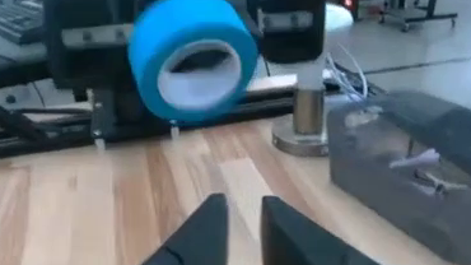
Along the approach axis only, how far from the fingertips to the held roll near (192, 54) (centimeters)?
10 cm
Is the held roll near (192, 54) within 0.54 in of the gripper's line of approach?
no
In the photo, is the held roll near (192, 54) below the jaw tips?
no
